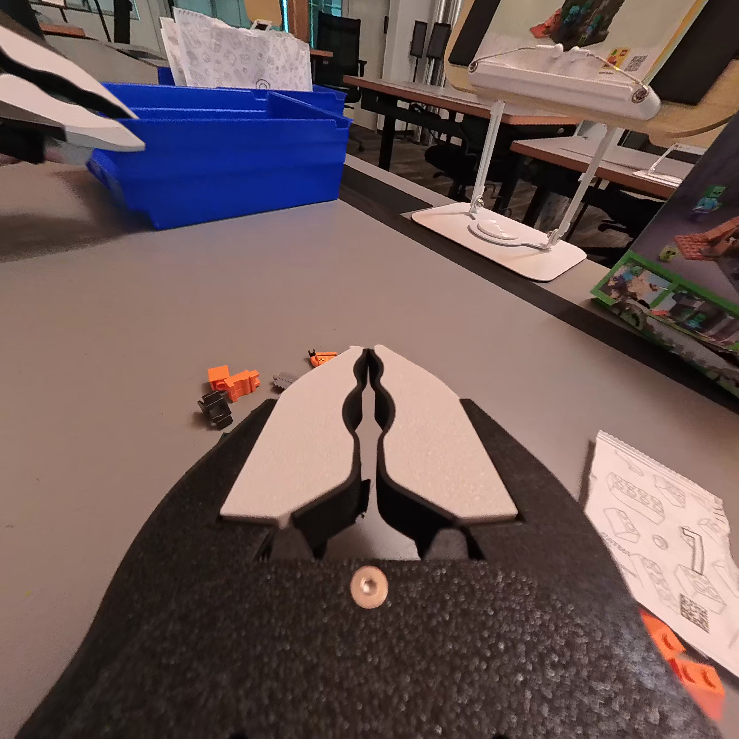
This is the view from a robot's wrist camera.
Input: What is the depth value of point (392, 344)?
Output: Maybe 26.2cm.
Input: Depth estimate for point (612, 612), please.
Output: Approximately 5.0cm.
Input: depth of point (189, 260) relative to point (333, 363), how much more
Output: 20.3cm.
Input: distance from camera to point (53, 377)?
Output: Roughly 19.9cm.
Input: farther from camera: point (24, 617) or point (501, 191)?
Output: Point (501, 191) lies farther out.
